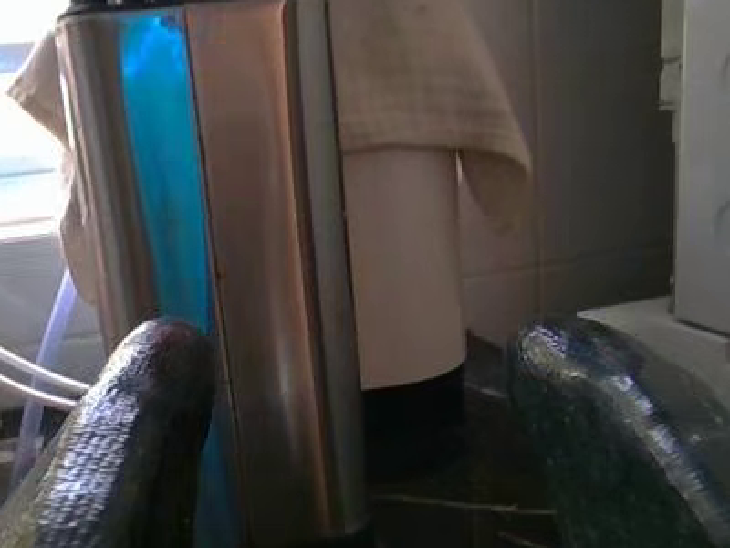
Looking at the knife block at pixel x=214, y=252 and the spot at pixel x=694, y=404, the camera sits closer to the spot at pixel x=694, y=404.
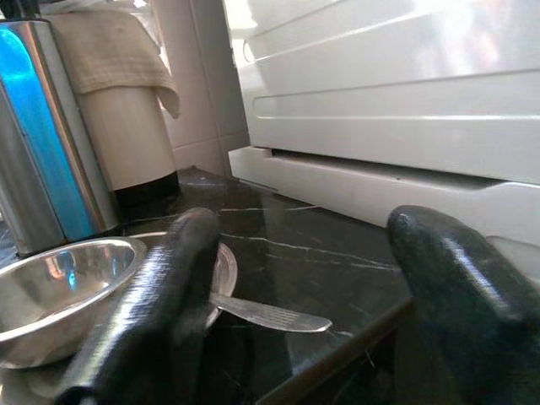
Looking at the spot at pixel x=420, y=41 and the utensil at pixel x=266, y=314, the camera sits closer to the utensil at pixel x=266, y=314.
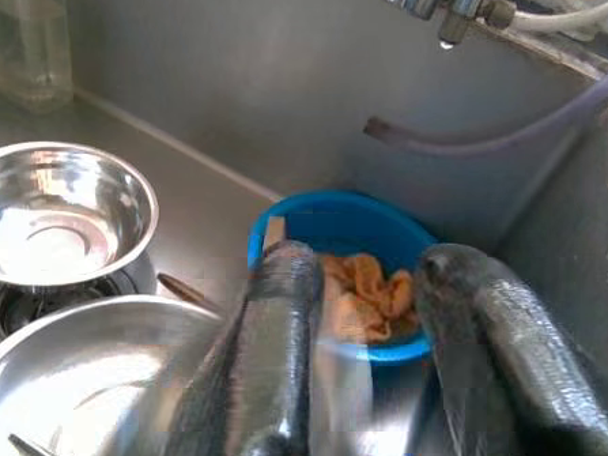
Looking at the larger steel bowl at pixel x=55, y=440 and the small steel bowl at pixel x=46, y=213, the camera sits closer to the larger steel bowl.
